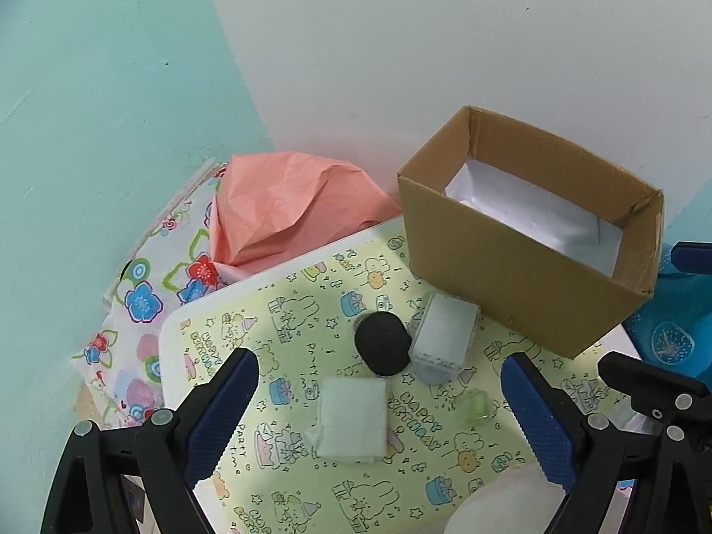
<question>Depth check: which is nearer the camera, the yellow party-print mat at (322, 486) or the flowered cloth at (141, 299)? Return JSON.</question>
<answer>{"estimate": "yellow party-print mat"}</answer>
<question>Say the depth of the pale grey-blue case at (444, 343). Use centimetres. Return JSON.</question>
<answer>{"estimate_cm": 28.7}</answer>
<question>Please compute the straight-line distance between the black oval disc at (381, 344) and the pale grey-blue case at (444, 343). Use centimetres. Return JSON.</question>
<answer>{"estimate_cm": 6.2}</answer>
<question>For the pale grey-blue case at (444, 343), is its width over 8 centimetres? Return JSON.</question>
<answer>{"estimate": false}</answer>
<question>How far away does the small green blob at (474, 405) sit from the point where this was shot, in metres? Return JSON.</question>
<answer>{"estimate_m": 0.281}</answer>
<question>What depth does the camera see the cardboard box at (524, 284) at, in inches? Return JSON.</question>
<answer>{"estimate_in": 9.7}</answer>
